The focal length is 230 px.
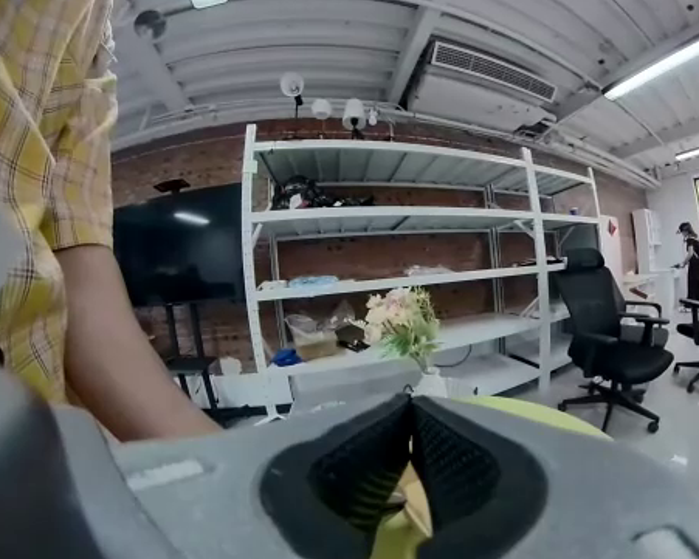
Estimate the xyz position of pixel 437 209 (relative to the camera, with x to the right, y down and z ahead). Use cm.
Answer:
(55.1, -45.3, 139.1)

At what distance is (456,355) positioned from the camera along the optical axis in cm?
201.5

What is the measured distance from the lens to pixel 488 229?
6.819ft

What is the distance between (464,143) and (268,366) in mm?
2768

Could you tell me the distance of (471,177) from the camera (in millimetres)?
1864

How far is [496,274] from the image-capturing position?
4.678 ft

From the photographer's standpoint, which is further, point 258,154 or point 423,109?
point 423,109

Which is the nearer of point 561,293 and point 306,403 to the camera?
point 561,293

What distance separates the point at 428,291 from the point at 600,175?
3.99 meters

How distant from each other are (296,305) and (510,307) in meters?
2.16

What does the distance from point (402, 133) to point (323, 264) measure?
5.039 feet

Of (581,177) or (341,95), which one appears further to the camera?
(341,95)

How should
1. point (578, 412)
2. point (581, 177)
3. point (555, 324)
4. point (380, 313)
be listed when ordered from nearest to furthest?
point (380, 313)
point (578, 412)
point (581, 177)
point (555, 324)

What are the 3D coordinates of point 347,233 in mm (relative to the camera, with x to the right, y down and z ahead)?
(-19, -397, 2014)

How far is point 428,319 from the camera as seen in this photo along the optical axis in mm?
433

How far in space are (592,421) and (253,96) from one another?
404.3cm

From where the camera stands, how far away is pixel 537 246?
145.9cm

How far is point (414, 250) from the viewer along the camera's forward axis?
209.8cm

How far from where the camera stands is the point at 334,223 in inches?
65.40

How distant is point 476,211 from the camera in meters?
1.41

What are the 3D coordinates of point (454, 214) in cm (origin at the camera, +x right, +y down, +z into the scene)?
(67.8, -43.7, 140.3)

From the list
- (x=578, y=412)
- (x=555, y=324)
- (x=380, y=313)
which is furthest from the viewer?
(x=555, y=324)

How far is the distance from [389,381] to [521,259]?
6.303ft
